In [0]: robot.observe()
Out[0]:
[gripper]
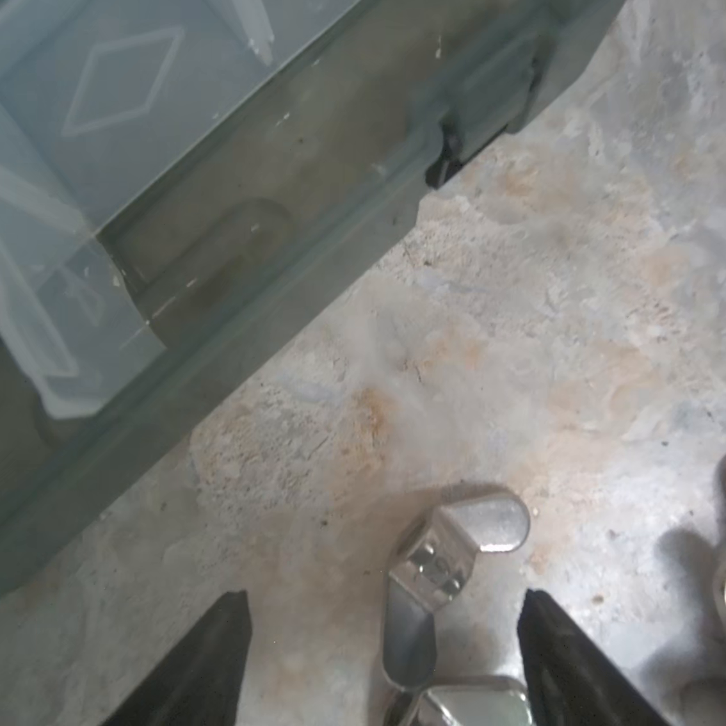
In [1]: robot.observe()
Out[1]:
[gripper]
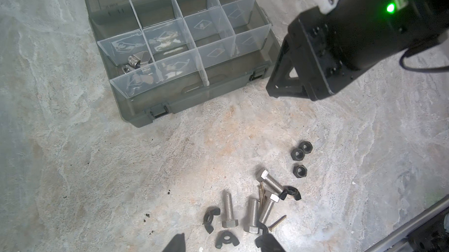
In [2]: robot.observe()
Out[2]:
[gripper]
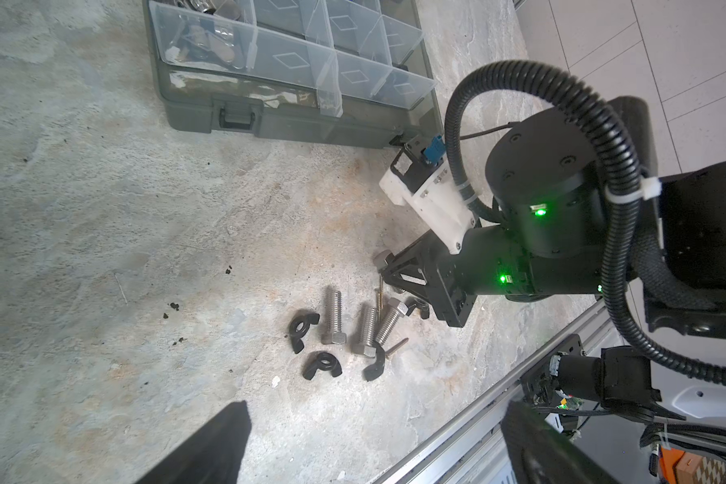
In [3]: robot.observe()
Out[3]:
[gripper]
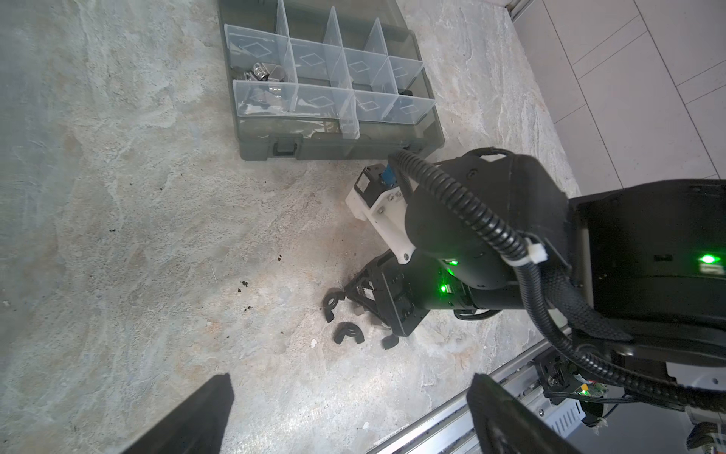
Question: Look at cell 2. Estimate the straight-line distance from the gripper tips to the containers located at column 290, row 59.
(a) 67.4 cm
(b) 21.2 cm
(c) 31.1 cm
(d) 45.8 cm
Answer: (c) 31.1 cm

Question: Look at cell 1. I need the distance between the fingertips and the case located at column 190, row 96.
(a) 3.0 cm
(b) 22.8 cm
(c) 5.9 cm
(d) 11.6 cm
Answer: (b) 22.8 cm

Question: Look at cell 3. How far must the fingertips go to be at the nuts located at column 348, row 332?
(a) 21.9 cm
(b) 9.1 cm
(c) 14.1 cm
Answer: (a) 21.9 cm

